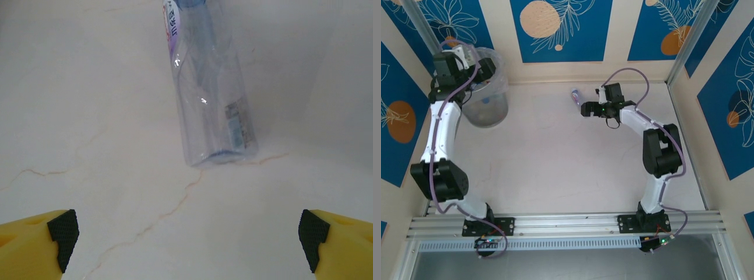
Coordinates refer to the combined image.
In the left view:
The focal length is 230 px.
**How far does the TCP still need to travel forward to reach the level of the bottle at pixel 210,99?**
13.4 cm along the approach axis.

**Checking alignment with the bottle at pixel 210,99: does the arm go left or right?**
The answer is right.

